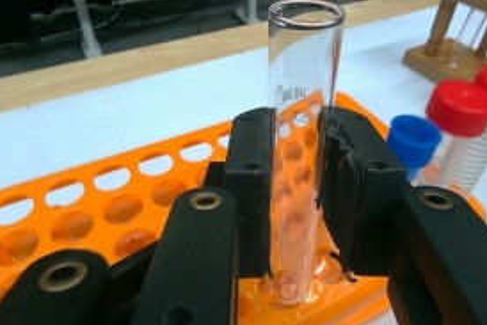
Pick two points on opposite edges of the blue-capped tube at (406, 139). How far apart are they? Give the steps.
Real size ≈ 1.6 cm
Opposite edges: (389, 125), (430, 159)
Size in pixels = √((430 - 389)² + (159 - 125)²) = 53 px
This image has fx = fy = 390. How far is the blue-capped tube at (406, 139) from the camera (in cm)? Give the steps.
Distance from the camera = focal length · real size / size in pixels = 390 · 1.6 / 53 = 11.8 cm
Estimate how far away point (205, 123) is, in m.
0.308
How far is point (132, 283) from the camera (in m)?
0.068
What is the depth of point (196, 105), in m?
0.326
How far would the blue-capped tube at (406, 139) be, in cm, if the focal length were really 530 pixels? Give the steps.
Distance from the camera = focal length · real size / size in pixels = 530 · 1.6 / 53 = 16.0 cm
